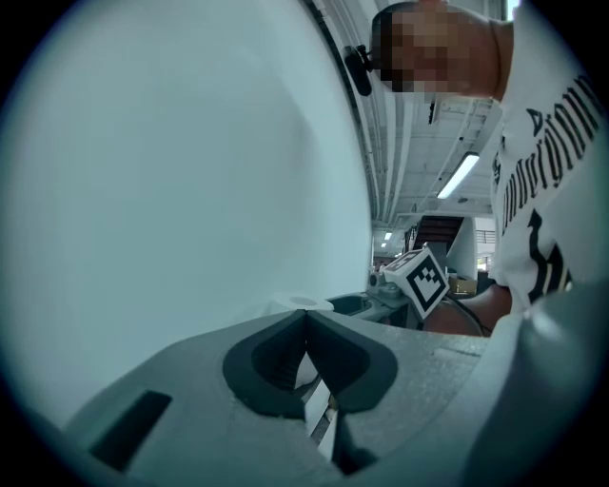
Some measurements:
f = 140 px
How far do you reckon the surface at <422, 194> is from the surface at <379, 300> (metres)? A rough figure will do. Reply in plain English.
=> As the crow flies, the surface at <422, 194> to the surface at <379, 300> is 3.54 m.
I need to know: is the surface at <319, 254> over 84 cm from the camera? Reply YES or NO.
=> NO
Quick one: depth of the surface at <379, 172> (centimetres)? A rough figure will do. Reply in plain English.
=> From the lens, the surface at <379, 172> is about 186 cm away.
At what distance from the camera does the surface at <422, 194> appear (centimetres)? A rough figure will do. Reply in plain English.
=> The depth of the surface at <422, 194> is 251 cm.
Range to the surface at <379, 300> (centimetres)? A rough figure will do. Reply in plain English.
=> The camera is separated from the surface at <379, 300> by 18 cm.
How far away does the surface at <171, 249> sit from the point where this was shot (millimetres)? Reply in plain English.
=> The distance from the camera to the surface at <171, 249> is 105 mm.
